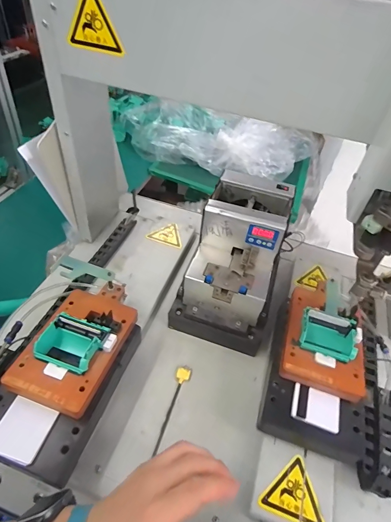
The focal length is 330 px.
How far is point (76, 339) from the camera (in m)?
0.391
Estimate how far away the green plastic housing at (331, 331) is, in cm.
44.4
